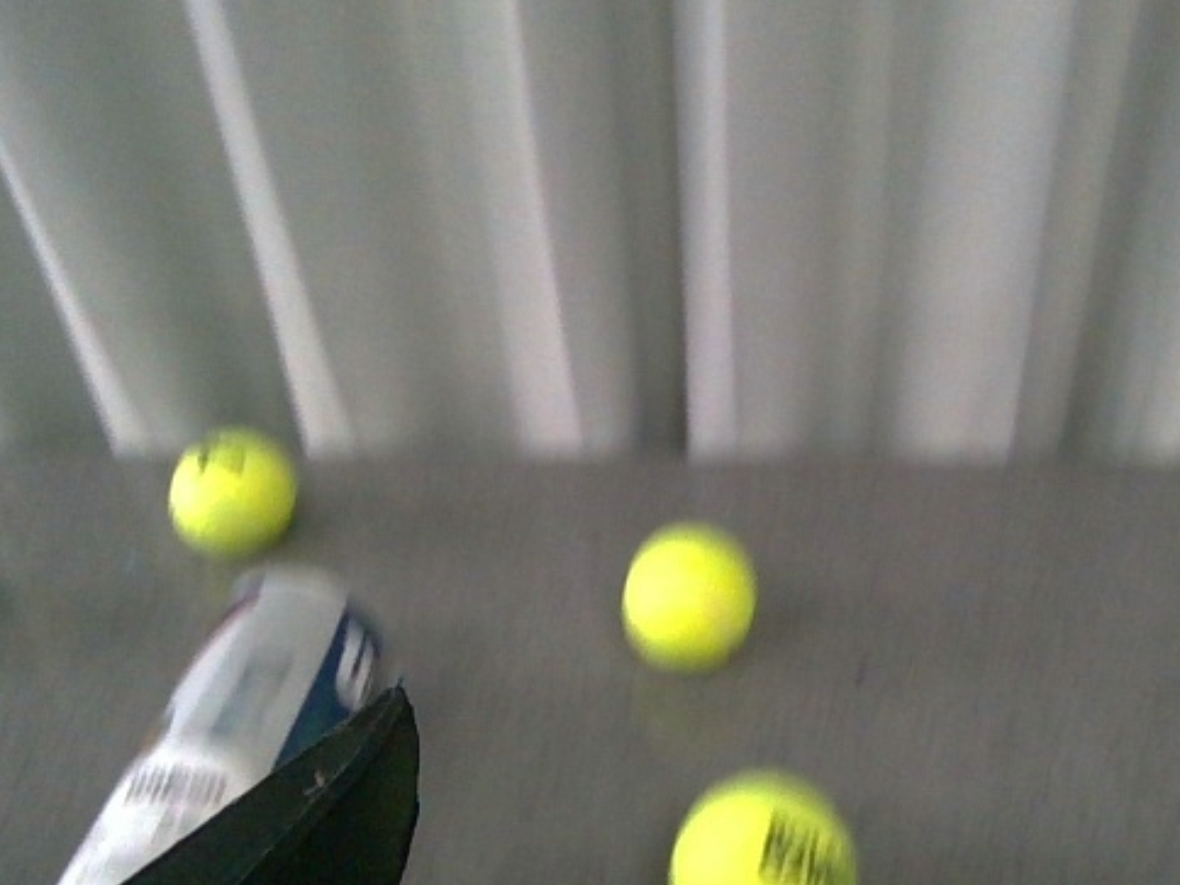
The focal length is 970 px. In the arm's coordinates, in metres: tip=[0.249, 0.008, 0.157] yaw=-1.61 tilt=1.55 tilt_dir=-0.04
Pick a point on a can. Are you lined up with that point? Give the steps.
Can: pixel (284, 669)
Where the gripper would land if lowered straight down: below the image
Error right in the image ≈ -0.205 m
Error up in the image ≈ 0.238 m
Image right, in the arm's axes = (cos(yaw), sin(yaw)) = (cos(-1.61), sin(-1.61)) = (-0.039, -0.999)
Image up, in the arm's axes = (-sin(yaw), cos(yaw)) = (0.999, -0.039)
Move = error right × image right + error up × image up = -0.205 × (-0.039, -0.999) + 0.238 × (0.999, -0.039) = (0.246, 0.196) m
Target = tip + move = (0.249, 0.008) + (0.246, 0.196) = (0.495, 0.204) m
Length of the move = √(0.246² + 0.196²) = 0.315 m
Lined up (within 0.02 m)? 0.315 ≥ 0.02, so no
